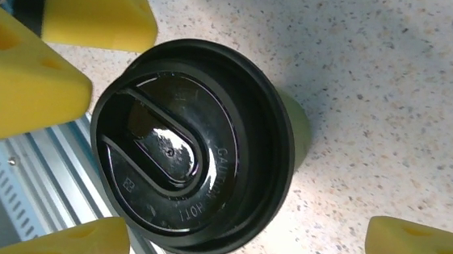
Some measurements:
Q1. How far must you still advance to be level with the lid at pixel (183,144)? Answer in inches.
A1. 1.3

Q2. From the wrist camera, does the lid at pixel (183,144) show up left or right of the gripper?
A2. left

